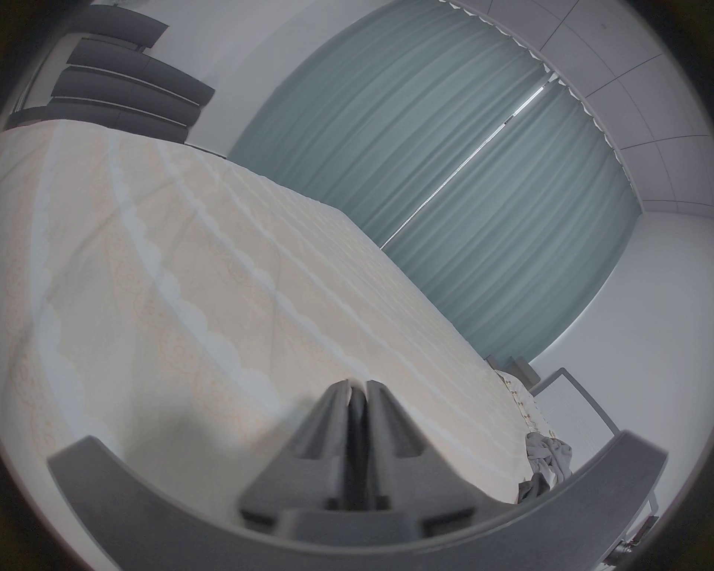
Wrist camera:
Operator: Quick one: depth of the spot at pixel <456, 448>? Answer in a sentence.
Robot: It's 17.0 centimeters away.
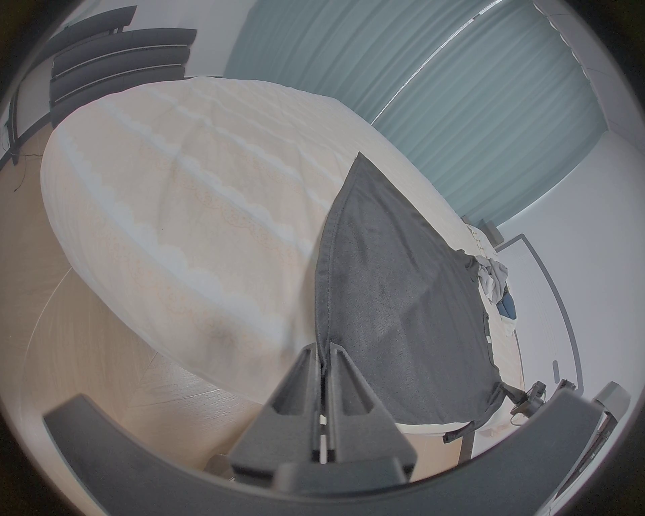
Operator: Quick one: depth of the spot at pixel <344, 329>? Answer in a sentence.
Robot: It's 12.8 centimeters away.
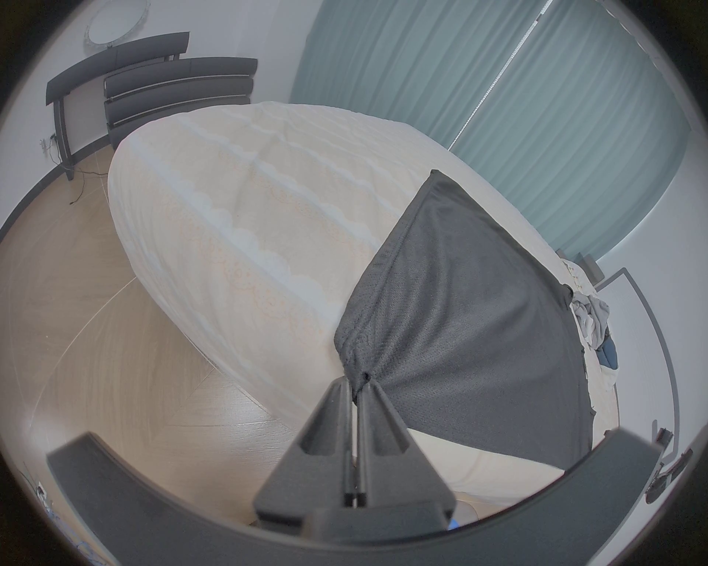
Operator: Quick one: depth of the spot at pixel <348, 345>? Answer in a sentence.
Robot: It's 10.4 centimeters away.
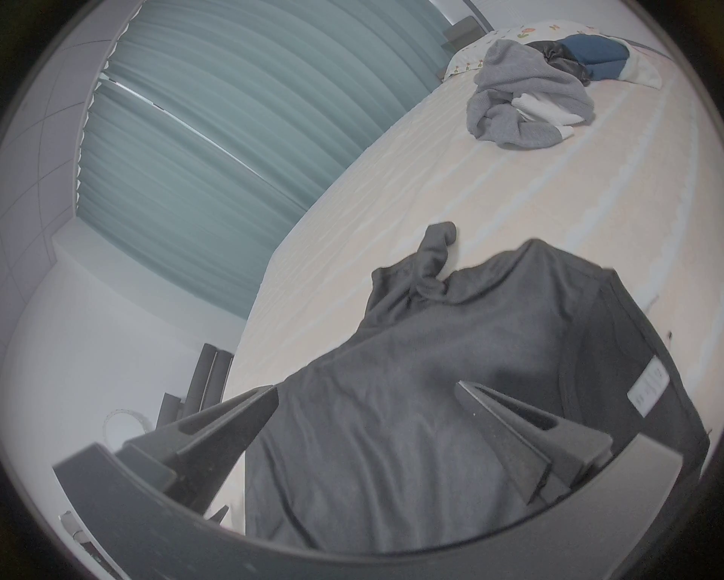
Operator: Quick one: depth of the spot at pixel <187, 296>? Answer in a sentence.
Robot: It's 178.0 centimeters away.
